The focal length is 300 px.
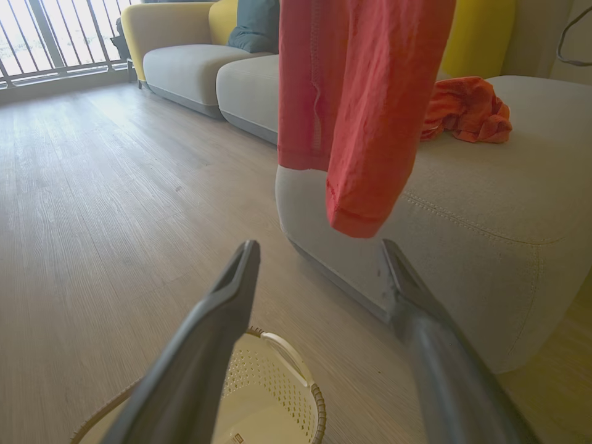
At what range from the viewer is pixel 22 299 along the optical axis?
812mm

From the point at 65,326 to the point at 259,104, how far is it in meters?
1.073

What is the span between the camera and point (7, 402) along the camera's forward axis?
594 mm

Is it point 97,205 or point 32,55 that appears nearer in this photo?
point 97,205

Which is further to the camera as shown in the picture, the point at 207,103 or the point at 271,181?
the point at 207,103

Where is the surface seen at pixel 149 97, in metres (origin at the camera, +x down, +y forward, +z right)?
(-0.993, 2.495, -1.165)

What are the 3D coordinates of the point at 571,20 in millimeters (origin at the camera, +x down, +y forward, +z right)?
(-834, 1069, 1130)

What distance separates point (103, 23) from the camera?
116.72 inches

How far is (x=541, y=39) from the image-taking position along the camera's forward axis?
1067 millimetres

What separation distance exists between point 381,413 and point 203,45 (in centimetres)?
238.1

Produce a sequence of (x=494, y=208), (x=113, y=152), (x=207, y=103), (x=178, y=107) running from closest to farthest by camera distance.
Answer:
(x=494, y=208), (x=113, y=152), (x=207, y=103), (x=178, y=107)

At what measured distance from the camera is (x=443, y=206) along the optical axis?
399 mm

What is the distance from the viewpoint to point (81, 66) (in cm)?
300.6

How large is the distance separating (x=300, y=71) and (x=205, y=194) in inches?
40.38

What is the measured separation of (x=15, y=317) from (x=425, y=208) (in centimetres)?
95.4

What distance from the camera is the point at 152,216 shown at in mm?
1080

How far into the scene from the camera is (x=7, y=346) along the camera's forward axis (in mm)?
699

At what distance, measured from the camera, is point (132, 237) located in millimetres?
992

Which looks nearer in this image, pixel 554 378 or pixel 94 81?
pixel 554 378

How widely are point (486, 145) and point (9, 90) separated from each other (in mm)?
3691

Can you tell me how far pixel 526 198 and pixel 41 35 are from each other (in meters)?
3.844

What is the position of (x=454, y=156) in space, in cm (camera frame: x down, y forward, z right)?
(-10.4, 45.8, 25.1)

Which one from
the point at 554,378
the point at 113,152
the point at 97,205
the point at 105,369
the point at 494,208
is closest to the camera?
the point at 494,208
